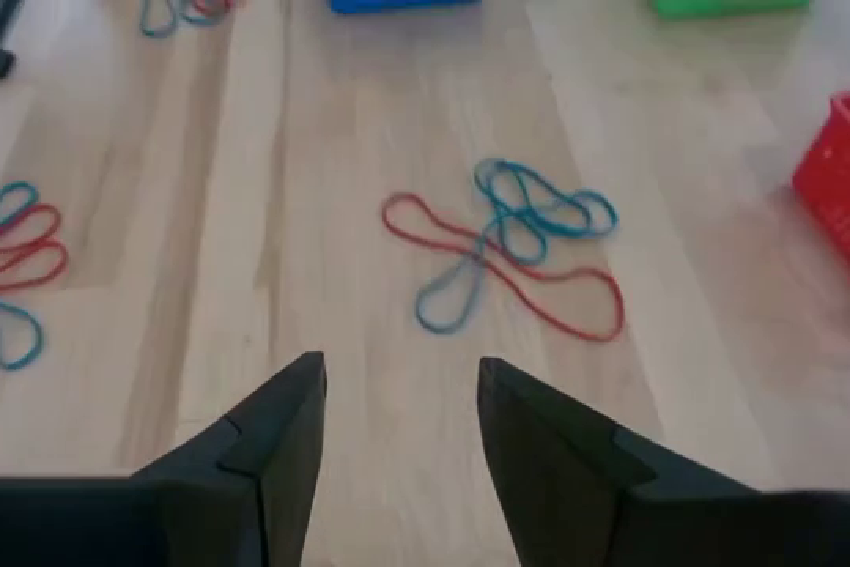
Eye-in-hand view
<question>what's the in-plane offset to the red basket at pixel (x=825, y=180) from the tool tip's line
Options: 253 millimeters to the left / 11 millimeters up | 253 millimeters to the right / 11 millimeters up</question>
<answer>253 millimeters to the right / 11 millimeters up</answer>
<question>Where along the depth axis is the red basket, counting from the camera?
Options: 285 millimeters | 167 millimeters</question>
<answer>285 millimeters</answer>
